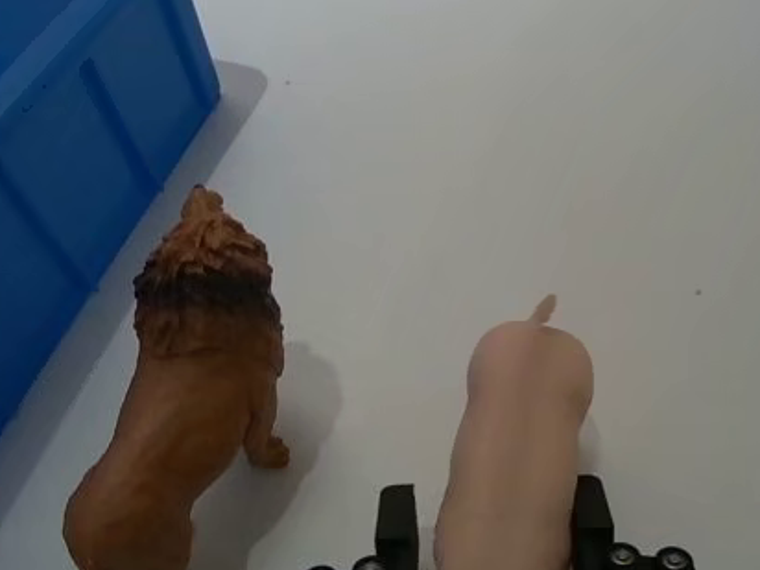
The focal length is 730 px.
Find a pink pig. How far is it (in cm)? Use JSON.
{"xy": [519, 415], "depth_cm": 16.5}
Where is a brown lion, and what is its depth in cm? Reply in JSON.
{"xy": [187, 434], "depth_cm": 15.4}
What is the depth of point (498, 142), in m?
0.27
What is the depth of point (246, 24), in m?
0.32
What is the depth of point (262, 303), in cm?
16.2
